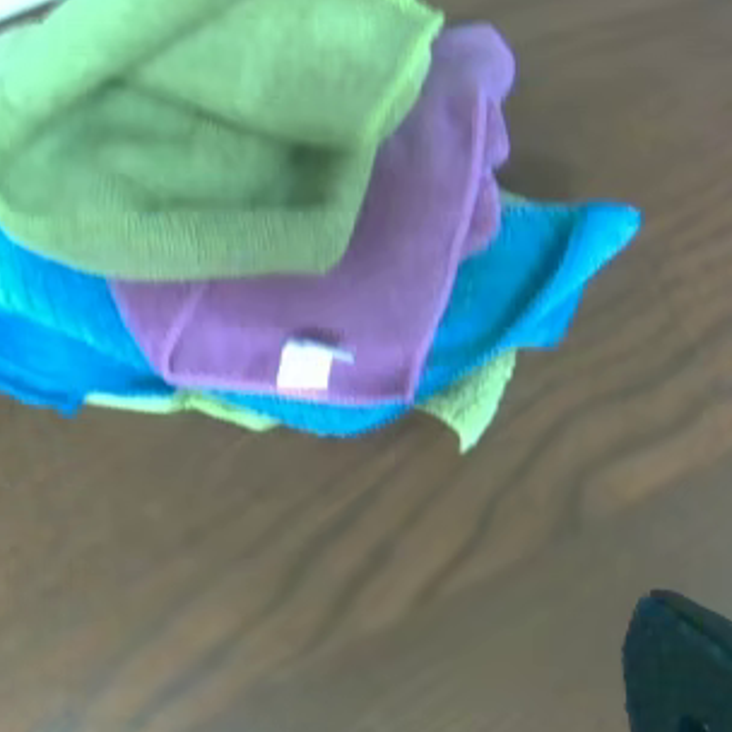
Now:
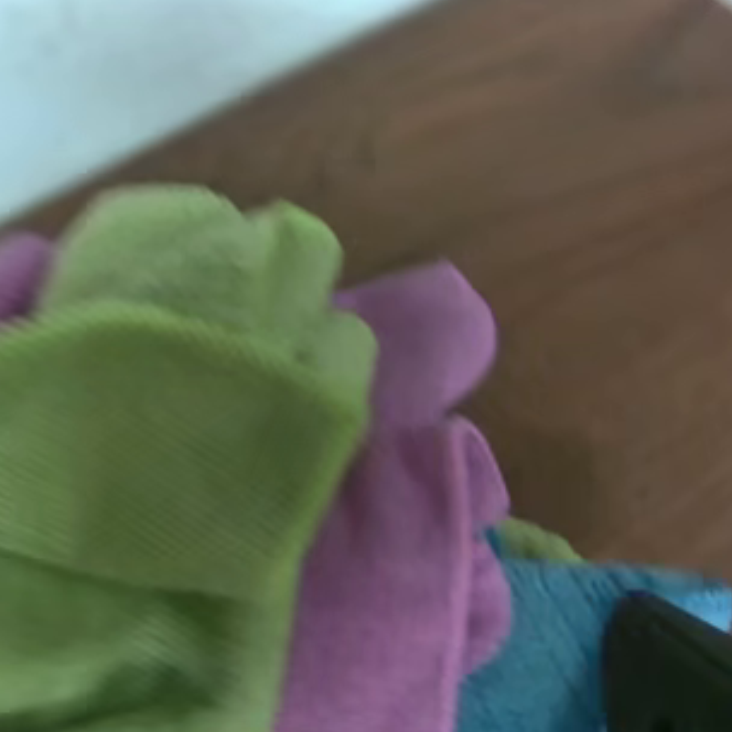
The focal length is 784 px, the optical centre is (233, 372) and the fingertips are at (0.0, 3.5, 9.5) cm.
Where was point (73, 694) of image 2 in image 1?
[239, 196]
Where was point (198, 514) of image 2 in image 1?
[332, 86]
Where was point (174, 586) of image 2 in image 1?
[306, 138]
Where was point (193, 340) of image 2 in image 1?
out of view
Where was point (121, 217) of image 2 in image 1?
out of view
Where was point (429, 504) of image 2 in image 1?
[460, 141]
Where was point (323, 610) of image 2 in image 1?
[383, 194]
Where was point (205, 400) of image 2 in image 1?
[346, 14]
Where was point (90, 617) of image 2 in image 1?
[251, 157]
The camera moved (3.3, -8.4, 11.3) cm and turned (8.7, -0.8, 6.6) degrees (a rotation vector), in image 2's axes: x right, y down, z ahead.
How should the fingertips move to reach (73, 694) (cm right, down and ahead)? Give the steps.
Same point in image 1: (239, 196)
Lens distortion: small
Corrected for the turn = (239, 196) rotated by (-8.7, 0.8, -6.6) degrees = (237, 317)
Disparity in y = 317 - 694 = -377 px
Pixels from centre = 317 - 372 = -55 px
Depth = (focal length * move down - pixels from centre * move ahead) / disparity = (784 * (-8.4) - (-55) * 11.3) / (-377) = (-6585.6 - (-621.5)) / (-377) = -5964.1 / (-377) = 15.8 cm
Right of the camera = (x - centre x) * depth / focal length = (73 - 233) * 15.8 / 784 = -3.2 cm
Down from the camera = (y - centre y) * depth / focal length = (694 - 372) * 15.8 / 784 = 6.5 cm
Offset = (right, down, depth) - fingertips = (-3.2, 6.5, 15.8) - (0.0, 3.5, 9.5) = (-3.2, 3.0, 6.3) cm
Between the fingers? no
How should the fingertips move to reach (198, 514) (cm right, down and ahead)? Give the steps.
Same point in image 1: (332, 86)
Lens distortion: small
Corrected for the turn = (332, 86) rotated by (-8.7, 0.8, -6.6) degrees = (313, 205)
Disparity in y = 205 - 514 = -309 px
Pixels from centre = 205 - 372 = -167 px
Depth = (focal length * move down - pixels from centre * move ahead) / disparity = (784 * (-8.4) - (-167) * 11.3) / (-309) = (-6585.6 - (-1887.1)) / (-309) = -4698.5 / (-309) = 15.2 cm
Right of the camera = (x - centre x) * depth / focal length = (198 - 233) * 15.2 / 784 = -0.7 cm
Down from the camera = (y - centre y) * depth / focal length = (514 - 372) * 15.2 / 784 = 2.8 cm
Offset = (right, down, depth) - fingertips = (-0.7, 2.8, 15.2) - (0.0, 3.5, 9.5) = (-0.7, -0.7, 5.7) cm
Between the fingers? no
